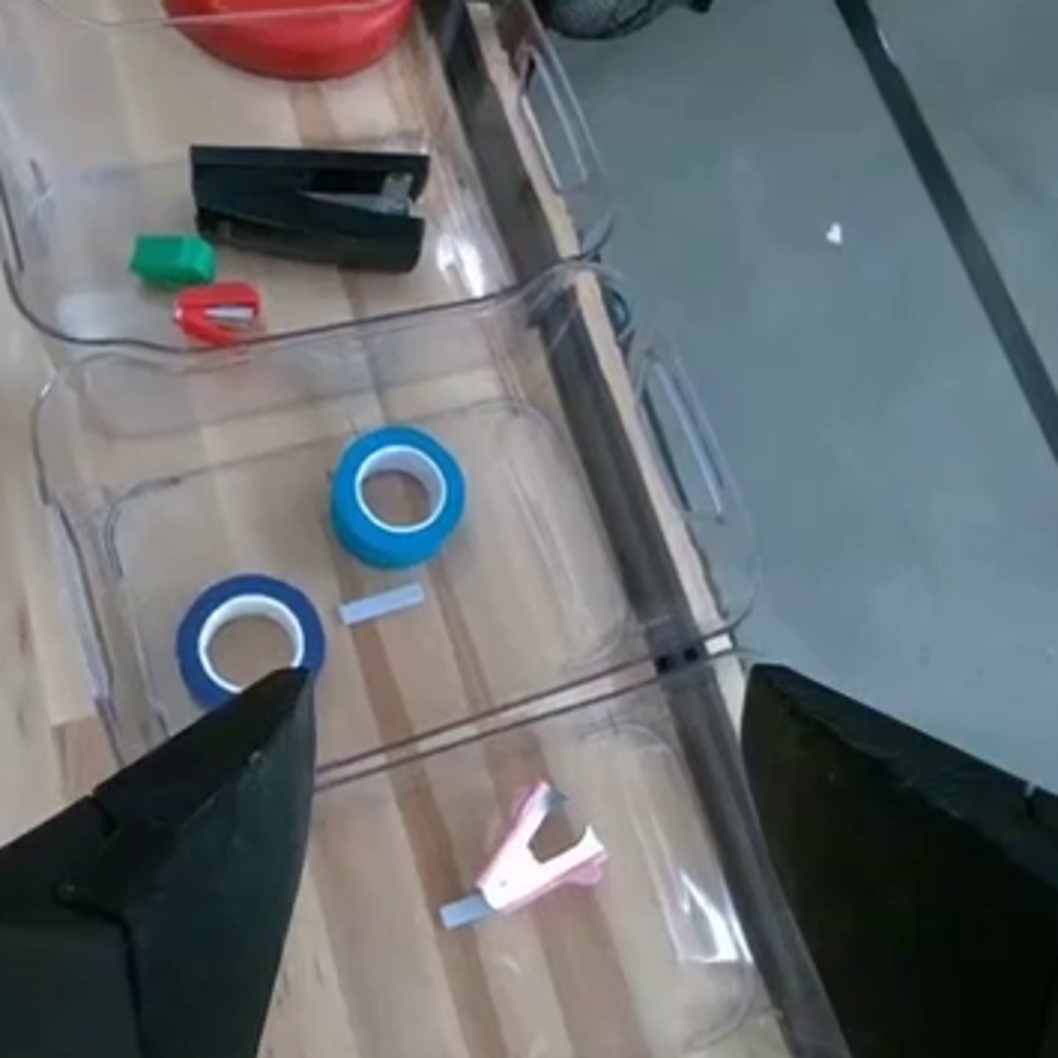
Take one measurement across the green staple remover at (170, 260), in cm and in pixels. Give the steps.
Actual size ≈ 4.1 cm
Edge pixels: (130, 260), (213, 260)
Apparent size = 213 − 130 = 83 px
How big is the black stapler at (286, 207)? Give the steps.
Actual size ≈ 10.9 cm
Edge pixels: (196, 203), (417, 214)
Apparent size = √((417 − 196)² + (214 − 203)²) = 221 px
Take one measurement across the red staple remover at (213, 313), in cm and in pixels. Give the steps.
Actual size ≈ 4.0 cm
Edge pixels: (177, 313), (261, 313)
Apparent size = 261 − 177 = 84 px
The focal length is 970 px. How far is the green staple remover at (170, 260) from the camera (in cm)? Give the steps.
Distance = focal length × actual size / apparent size = 970 × 4.1 / 83 = 47.9 cm
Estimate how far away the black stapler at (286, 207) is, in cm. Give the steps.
Distance = focal length × actual size / apparent size = 970 × 10.9 / 221 = 47.8 cm
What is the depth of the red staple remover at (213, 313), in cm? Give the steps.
Distance = focal length × actual size / apparent size = 970 × 4.0 / 84 = 46.2 cm
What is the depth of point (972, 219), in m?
1.871
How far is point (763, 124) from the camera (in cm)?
182.8
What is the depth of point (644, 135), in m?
1.750
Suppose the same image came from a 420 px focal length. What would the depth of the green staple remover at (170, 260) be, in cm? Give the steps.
Distance = focal length × actual size / apparent size = 420 × 4.1 / 83 = 20.7 cm
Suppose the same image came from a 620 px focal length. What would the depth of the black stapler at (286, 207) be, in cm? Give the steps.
Distance = focal length × actual size / apparent size = 620 × 10.9 / 221 = 30.6 cm
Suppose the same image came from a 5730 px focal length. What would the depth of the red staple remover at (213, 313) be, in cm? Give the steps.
Distance = focal length × actual size / apparent size = 5730 × 4.0 / 84 = 272.9 cm
